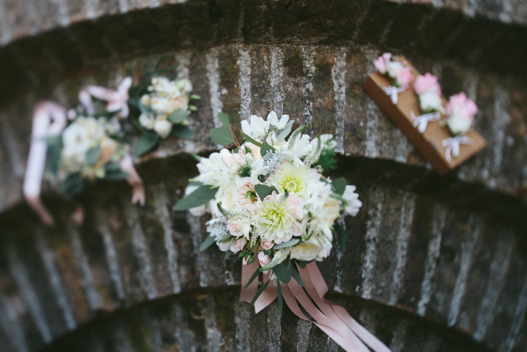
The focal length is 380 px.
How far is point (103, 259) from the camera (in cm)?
66.1
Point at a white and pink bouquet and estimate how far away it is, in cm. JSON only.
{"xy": [459, 123], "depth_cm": 58.7}
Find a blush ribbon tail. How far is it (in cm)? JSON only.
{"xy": [37, 155], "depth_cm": 63.2}
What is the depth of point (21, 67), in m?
0.63
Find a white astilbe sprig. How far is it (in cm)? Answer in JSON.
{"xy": [277, 258], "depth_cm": 48.2}
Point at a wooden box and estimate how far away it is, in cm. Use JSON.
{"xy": [411, 132], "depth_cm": 60.3}
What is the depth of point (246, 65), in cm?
63.1
